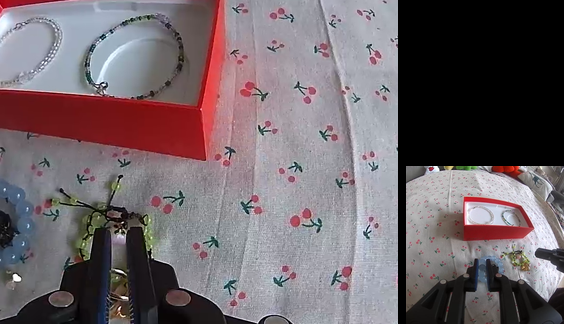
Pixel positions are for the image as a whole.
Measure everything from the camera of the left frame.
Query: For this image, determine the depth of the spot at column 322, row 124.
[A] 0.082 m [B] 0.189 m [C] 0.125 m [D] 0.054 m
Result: [B]
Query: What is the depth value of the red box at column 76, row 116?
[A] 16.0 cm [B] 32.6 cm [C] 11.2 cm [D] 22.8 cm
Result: [A]
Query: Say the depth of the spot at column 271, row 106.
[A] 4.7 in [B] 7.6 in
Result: [B]
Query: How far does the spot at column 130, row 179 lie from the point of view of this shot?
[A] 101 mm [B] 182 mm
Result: [B]
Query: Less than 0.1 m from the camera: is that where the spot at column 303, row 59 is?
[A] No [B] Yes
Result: [A]
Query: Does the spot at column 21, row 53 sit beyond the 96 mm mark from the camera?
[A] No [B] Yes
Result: [B]
